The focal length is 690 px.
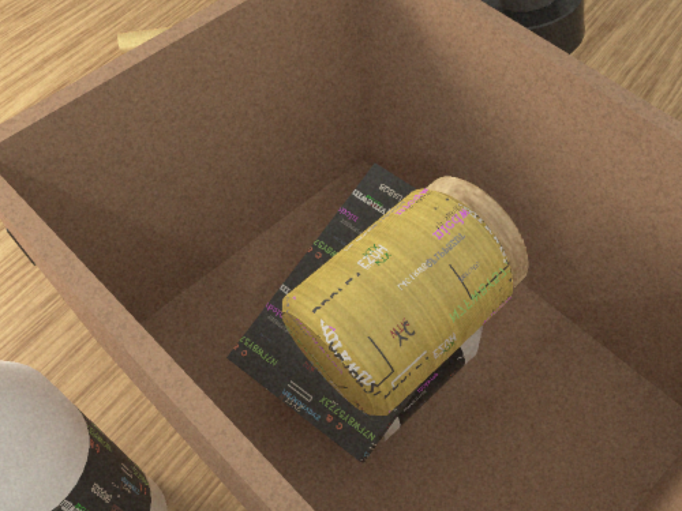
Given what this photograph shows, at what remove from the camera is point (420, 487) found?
19.03 inches

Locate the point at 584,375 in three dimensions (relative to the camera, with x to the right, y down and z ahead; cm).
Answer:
(19.2, 9.5, 52.5)

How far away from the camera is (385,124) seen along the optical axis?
0.60 metres

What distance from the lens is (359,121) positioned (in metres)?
0.62

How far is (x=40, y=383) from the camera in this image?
1.110ft

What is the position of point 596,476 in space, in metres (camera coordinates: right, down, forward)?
(0.187, 0.162, 0.480)

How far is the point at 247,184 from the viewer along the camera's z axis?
0.56m

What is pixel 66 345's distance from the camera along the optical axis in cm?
57.1

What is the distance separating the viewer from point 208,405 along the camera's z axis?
0.978ft

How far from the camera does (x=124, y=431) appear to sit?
0.53 meters

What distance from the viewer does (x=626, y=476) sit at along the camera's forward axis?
47.8 cm
